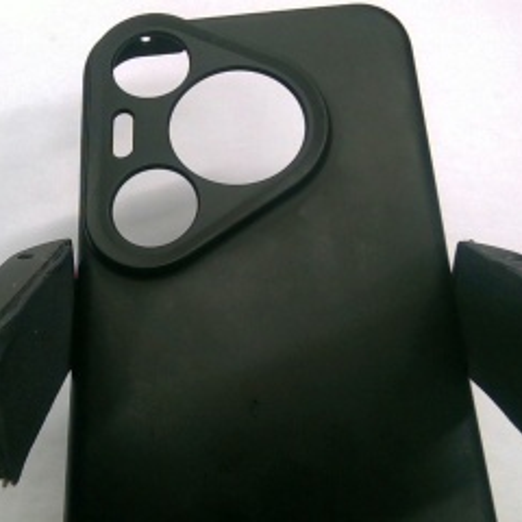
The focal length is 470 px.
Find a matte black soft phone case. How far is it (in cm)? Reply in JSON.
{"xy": [272, 401], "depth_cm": 8.8}
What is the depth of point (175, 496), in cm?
8.5
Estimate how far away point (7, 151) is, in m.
0.17
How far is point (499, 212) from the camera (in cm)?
18.1
